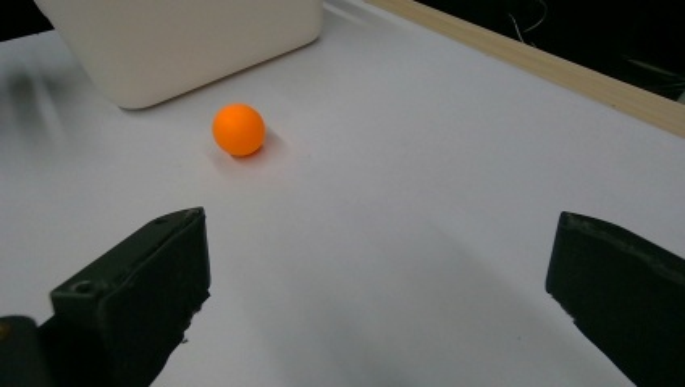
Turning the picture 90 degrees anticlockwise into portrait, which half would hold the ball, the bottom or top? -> bottom
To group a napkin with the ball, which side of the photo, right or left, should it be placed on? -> left
